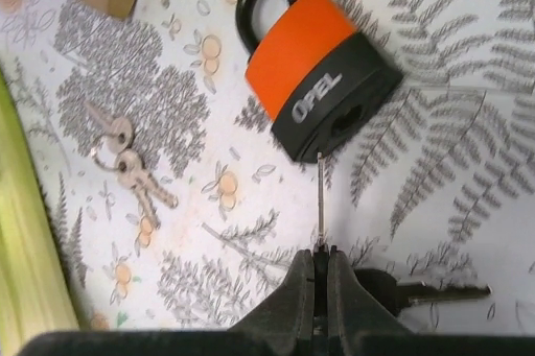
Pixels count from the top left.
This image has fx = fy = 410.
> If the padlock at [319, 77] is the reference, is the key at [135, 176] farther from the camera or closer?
farther
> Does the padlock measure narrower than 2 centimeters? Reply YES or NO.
NO
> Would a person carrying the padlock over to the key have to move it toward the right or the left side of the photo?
left
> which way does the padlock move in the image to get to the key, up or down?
down
